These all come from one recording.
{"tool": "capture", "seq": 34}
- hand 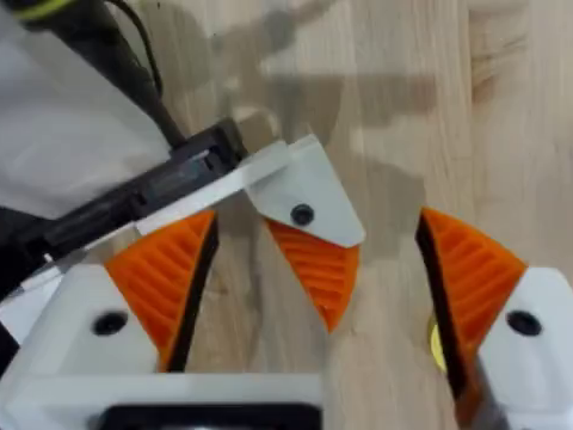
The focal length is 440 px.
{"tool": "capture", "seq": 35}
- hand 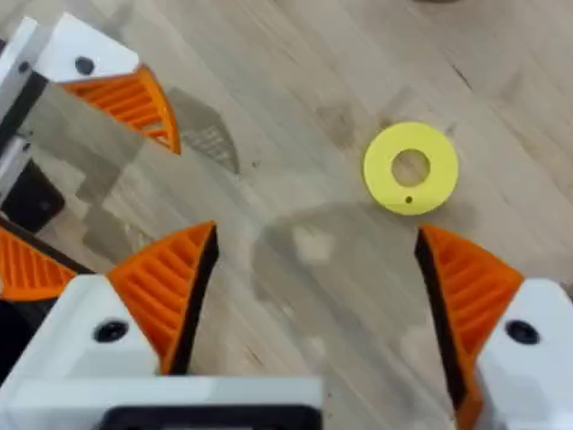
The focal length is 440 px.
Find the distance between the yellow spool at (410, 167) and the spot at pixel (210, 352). 27.4cm
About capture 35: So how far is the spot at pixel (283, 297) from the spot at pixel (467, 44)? 30.7cm
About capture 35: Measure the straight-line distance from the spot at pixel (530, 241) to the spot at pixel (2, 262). 43.9cm
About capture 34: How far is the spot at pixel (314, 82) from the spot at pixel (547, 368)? 29.2cm
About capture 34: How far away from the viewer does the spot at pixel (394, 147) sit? 36.7cm
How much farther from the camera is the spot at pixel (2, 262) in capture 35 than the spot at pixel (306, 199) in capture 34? 7.1cm
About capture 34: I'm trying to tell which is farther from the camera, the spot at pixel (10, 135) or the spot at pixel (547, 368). the spot at pixel (10, 135)
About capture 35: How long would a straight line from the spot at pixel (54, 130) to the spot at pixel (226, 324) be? 26.1cm
